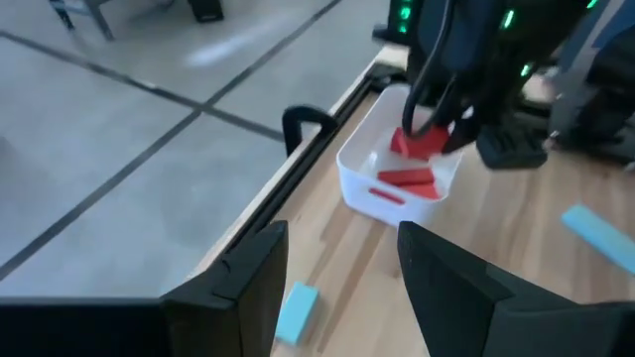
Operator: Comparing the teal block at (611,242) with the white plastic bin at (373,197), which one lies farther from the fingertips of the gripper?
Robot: the teal block
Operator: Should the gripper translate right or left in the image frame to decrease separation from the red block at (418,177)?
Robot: right
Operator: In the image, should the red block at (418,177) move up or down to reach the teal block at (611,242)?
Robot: down
